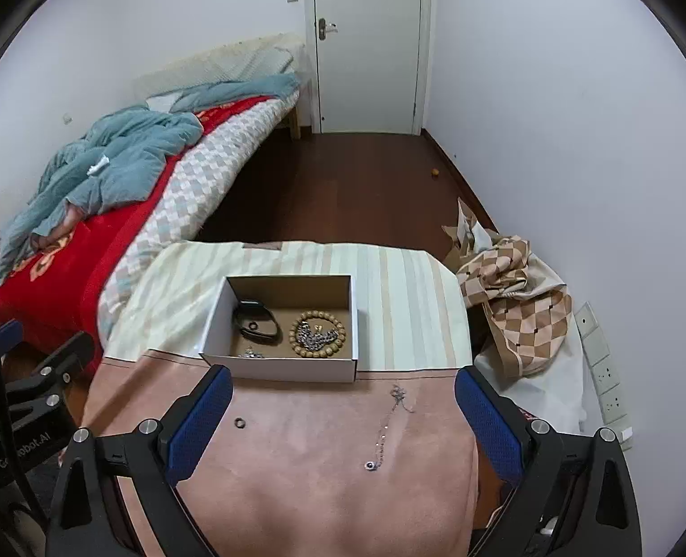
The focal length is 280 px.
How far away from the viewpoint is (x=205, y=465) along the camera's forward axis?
0.247 metres

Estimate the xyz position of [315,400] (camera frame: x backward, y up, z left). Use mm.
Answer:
(-314, -148, 34)

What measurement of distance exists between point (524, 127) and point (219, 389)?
1.201 metres

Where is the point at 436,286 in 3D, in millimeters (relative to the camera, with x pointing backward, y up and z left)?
(-419, -12, -147)

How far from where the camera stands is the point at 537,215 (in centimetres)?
80.6

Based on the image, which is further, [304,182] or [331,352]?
[304,182]

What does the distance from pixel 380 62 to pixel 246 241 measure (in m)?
1.738

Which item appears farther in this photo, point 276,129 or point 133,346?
point 276,129

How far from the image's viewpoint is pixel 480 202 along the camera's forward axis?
1278 millimetres

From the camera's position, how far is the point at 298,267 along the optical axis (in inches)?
18.03

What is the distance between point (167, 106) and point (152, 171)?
5.107 feet

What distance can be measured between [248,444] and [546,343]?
0.707 meters

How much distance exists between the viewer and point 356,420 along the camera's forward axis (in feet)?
0.971

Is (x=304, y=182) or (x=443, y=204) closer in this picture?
(x=443, y=204)

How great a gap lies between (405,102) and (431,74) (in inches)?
13.70

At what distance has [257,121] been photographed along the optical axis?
108.5cm

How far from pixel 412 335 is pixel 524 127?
0.991 meters

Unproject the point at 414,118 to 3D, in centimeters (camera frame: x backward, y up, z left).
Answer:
(-201.8, 136.6, -60.6)

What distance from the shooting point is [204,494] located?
0.726 feet

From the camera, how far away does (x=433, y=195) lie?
1.459 m

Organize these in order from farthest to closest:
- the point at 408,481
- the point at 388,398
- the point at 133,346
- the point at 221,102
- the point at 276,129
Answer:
1. the point at 276,129
2. the point at 221,102
3. the point at 133,346
4. the point at 388,398
5. the point at 408,481

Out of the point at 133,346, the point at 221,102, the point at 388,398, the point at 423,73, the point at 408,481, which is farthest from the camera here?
the point at 423,73

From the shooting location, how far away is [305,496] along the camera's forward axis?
23.3 centimetres
